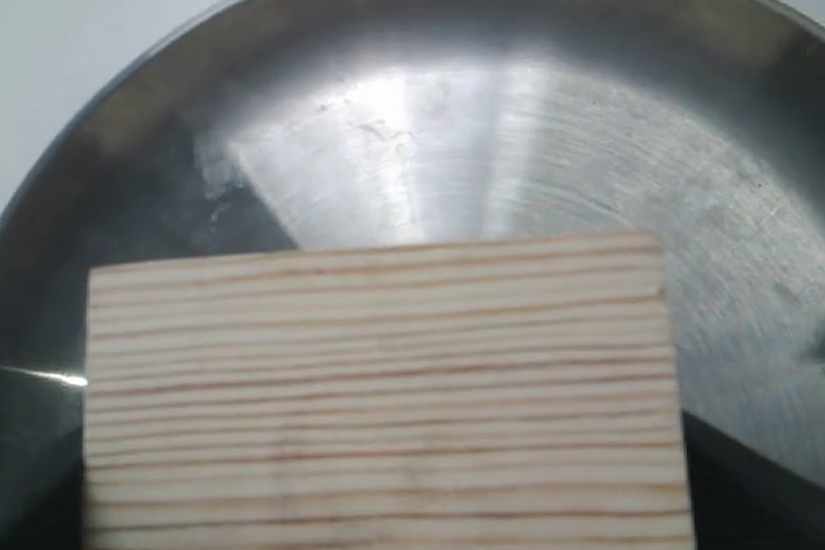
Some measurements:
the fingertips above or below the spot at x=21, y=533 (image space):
Above
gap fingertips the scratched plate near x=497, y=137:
4 inches
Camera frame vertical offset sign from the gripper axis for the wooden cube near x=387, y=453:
Up
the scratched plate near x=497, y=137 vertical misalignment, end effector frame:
Up: 2 inches
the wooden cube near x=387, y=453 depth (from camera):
3 inches
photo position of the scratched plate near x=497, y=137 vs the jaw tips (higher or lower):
Higher
